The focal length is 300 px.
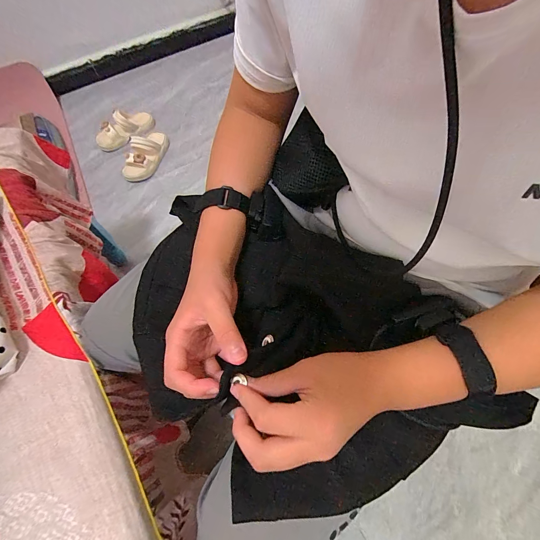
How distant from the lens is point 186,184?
1167 millimetres

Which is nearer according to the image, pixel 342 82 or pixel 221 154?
pixel 342 82

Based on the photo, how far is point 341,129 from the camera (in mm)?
258

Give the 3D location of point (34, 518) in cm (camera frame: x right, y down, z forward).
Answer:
(-24.6, 26.0, 30.9)

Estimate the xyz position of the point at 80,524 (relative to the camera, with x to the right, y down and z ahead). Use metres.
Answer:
(-0.198, 0.266, 0.308)

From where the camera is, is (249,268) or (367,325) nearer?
(367,325)

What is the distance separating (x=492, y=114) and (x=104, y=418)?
1.553 feet

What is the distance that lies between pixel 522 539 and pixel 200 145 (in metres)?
1.505

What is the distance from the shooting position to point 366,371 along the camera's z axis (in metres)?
0.259

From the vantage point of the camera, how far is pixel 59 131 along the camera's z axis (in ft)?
3.965

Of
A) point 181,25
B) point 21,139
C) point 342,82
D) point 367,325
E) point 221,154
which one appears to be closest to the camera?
point 342,82

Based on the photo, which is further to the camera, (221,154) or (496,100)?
(221,154)

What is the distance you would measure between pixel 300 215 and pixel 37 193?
476 millimetres

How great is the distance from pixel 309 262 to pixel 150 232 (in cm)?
85.6

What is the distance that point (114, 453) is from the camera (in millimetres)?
349

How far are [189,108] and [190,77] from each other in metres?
0.179

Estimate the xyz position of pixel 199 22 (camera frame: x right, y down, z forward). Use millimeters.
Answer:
(-343, -1208, 1440)

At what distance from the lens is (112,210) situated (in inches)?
42.55

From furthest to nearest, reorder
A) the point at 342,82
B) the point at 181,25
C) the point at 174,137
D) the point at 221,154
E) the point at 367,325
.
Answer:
the point at 181,25 → the point at 174,137 → the point at 221,154 → the point at 367,325 → the point at 342,82

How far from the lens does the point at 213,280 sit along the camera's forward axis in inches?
11.77

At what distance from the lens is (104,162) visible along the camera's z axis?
1.178 m

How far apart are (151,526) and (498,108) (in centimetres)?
48.5

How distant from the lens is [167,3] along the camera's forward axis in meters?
1.383
